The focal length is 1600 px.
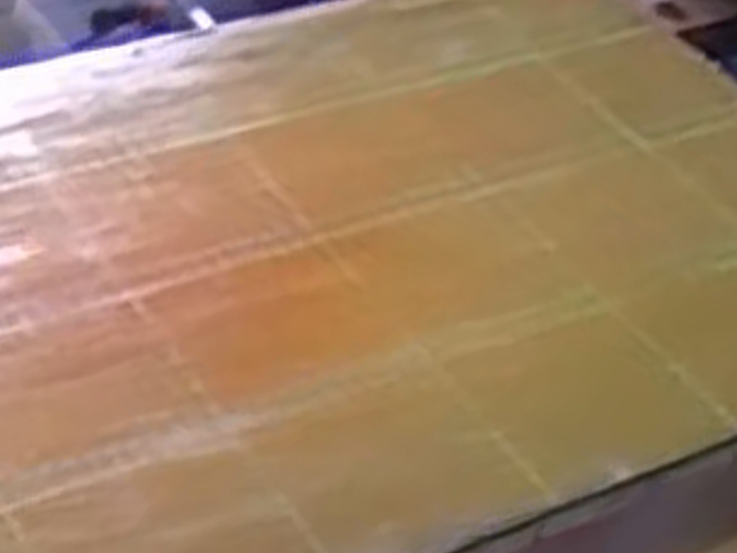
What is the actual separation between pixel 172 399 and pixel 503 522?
0.488 ft

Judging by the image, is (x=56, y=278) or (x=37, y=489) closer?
(x=37, y=489)

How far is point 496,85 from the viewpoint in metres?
0.864

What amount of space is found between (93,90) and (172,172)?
79 mm

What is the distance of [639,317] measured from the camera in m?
0.735

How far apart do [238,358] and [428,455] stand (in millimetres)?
98

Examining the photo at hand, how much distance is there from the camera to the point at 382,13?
2.965 feet

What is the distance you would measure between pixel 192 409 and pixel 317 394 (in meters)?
0.053

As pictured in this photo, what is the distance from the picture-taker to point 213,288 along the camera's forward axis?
2.380ft

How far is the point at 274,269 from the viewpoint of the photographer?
28.92 inches

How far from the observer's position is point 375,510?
2.032ft

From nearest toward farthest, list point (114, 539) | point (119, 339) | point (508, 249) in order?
point (114, 539), point (119, 339), point (508, 249)

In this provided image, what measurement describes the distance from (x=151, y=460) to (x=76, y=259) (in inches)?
5.38

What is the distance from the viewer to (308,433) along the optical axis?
2.154 ft

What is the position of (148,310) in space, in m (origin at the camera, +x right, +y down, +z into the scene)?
(-0.097, 0.016, 0.712)

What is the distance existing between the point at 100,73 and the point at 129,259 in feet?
0.479

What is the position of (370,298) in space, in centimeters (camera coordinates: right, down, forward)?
(0.1, 1.0, 72.9)

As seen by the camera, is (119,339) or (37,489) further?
(119,339)

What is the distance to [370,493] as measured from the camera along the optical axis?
24.67 inches

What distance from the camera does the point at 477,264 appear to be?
756mm

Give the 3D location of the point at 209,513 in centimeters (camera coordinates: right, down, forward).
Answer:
(-6.2, 9.2, 61.8)

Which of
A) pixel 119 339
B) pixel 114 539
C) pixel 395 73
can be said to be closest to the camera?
pixel 114 539
